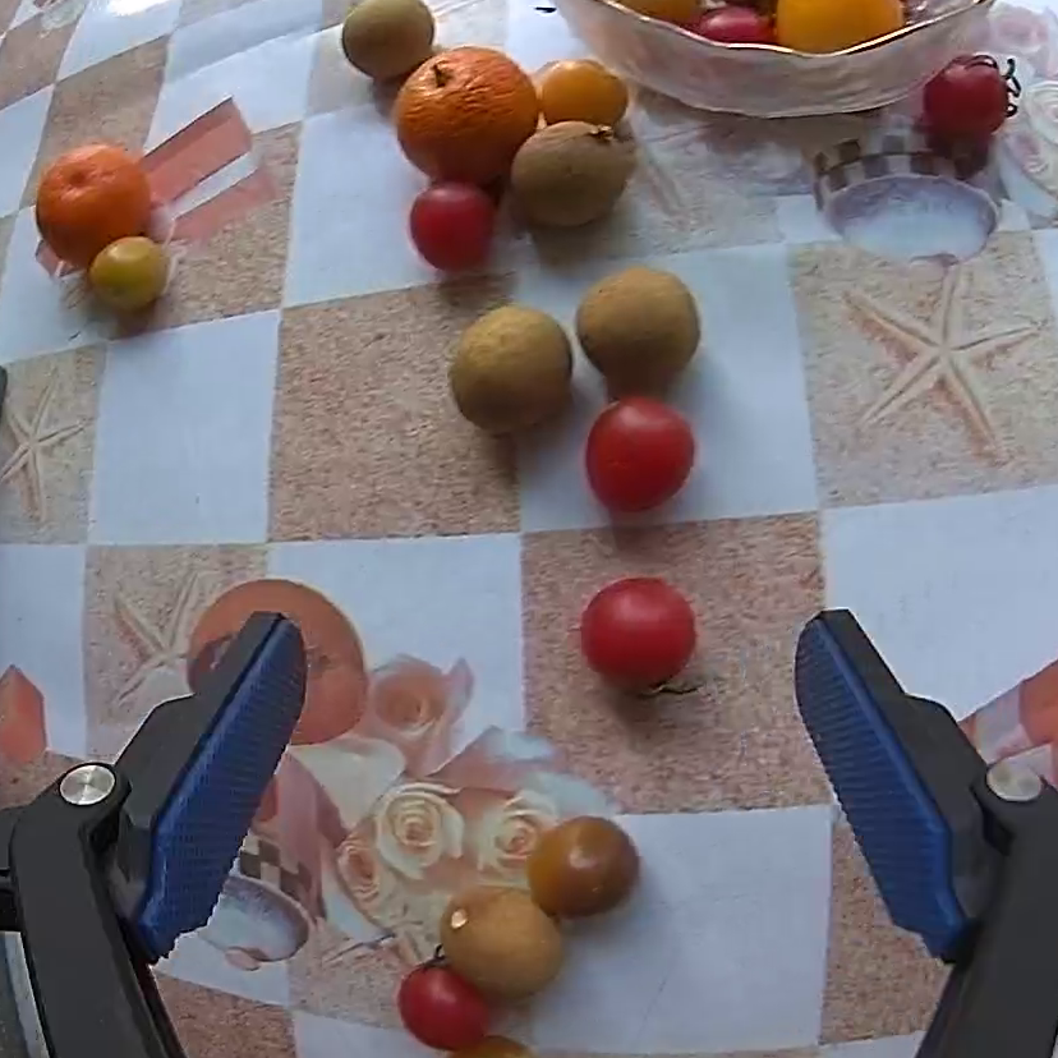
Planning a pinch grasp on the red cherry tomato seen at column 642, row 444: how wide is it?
0.022m
